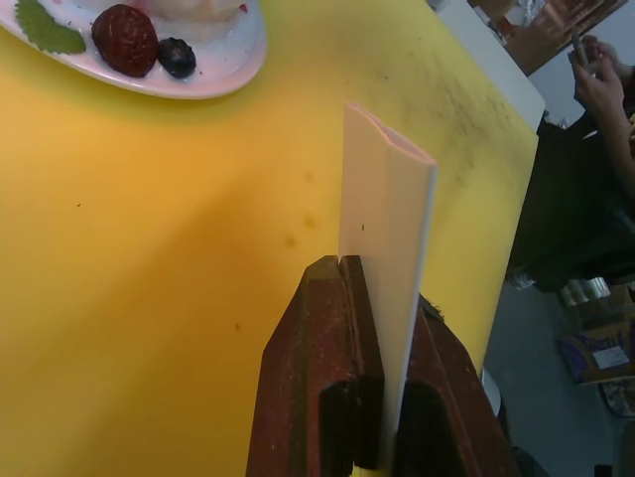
Query: camera to the point at column 142, row 229 distance pls
Result: Estimated at 11.8 cm.
Query: From the camera, how far is the point at column 195, row 250?
Result: 12.5 cm from the camera.
Query: Give the 3D distance separating the point at column 122, row 388 and the point at column 332, row 79.
Result: About 19.0 cm, straight-line.
